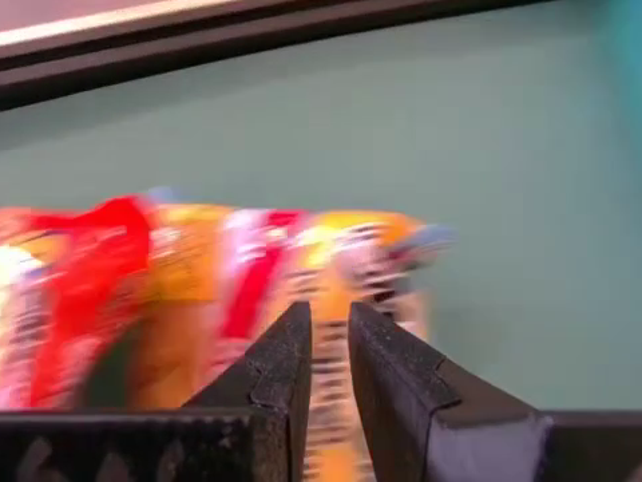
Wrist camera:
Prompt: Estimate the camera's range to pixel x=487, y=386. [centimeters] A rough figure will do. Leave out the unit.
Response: 7

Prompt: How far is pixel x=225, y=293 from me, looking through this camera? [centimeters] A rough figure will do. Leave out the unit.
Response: 14

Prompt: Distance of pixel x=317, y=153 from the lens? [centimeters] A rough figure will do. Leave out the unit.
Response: 20

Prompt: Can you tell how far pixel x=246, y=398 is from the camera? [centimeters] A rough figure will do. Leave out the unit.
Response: 6

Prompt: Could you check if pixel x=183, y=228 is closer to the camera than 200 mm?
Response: Yep.

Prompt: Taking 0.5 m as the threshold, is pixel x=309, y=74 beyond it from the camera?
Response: Nope.

